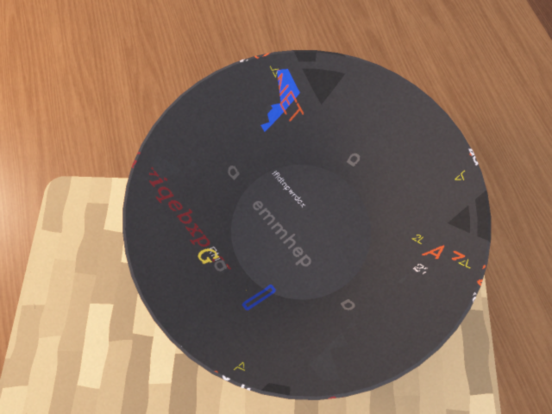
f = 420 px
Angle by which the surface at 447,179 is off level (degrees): 50°
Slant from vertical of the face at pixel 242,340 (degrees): 42°
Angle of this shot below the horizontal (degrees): 71°
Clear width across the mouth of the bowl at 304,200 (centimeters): 19.5 centimetres
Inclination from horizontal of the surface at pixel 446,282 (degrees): 50°
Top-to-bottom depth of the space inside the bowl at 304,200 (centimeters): 5.6 centimetres
